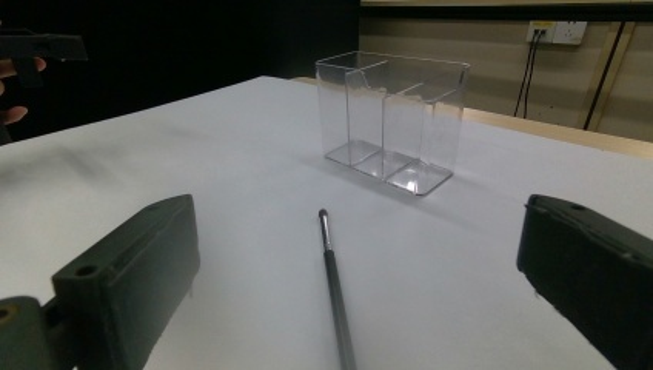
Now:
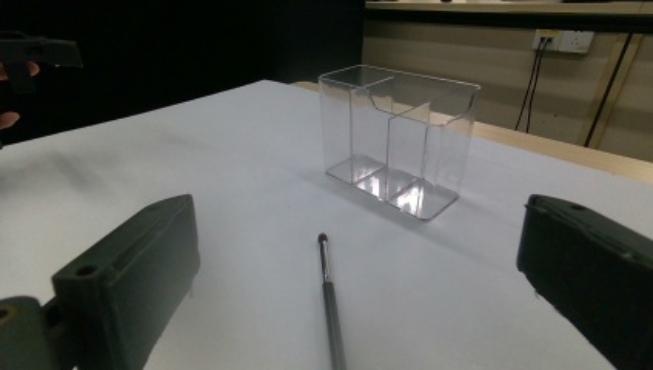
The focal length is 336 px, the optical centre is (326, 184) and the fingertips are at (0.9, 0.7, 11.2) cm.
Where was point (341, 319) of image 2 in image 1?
[343, 285]
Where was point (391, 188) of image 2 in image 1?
[388, 168]
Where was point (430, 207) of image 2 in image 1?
[425, 183]
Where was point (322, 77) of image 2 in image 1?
[318, 63]
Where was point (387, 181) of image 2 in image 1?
[383, 162]
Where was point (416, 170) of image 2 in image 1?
[411, 151]
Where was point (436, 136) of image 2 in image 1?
[428, 113]
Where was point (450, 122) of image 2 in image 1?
[441, 99]
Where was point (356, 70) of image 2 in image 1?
[352, 56]
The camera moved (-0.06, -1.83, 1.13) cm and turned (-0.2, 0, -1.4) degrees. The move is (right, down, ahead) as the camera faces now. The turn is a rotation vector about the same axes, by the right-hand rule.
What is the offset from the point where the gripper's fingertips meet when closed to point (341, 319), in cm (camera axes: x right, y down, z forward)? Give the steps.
In image 1: (343, 285)
Lens distortion: small
Without the rotation = (343, 285) rotated by (0.2, 0, 1.4) degrees = (341, 284)
Disparity in y = 284 - 319 = -35 px
Pixels from centre = 284 - 184 = 100 px
Depth = (focal length × move down - pixels from centre × move ahead) / disparity = (336 × (-1.83) - 100 × 1.13) / (-35) = (-614.88 - 113) / (-35) = -727.88 / (-35) = 20.8 cm
Right of the camera = (x - centre x) × depth / focal length = (341 - 326) × 20.8 / 336 = 0.9 cm
Down from the camera = (y - centre y) × depth / focal length = (319 - 184) × 20.8 / 336 = 8.4 cm
Offset = (right, down, depth) - fingertips = (0.9, 8.4, 20.8) - (0.9, 0.7, 11.2) = (0.0, 7.7, 9.6) cm
Between the fingers? no
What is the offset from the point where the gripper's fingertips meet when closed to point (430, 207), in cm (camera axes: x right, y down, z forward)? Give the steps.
In image 1: (425, 183)
Lens distortion: small
Without the rotation = (425, 183) rotated by (0.2, 0, 1.4) degrees = (425, 184)
Disparity in y = 184 - 207 = -23 px
Pixels from centre = 184 - 184 = 0 px
Depth = (focal length × move down - pixels from centre × move ahead) / disparity = (336 × (-1.83) - 0 × 1.13) / (-23) = (-614.88 - 0) / (-23) = -614.88 / (-23) = 26.7 cm
Right of the camera = (x - centre x) × depth / focal length = (430 - 326) × 26.7 / 336 = 8.3 cm
Down from the camera = (y - centre y) × depth / focal length = (207 - 184) × 26.7 / 336 = 1.8 cm
Offset = (right, down, depth) - fingertips = (8.3, 1.8, 26.7) - (0.9, 0.7, 11.2) = (7.4, 1.1, 15.5) cm
Between the fingers? no
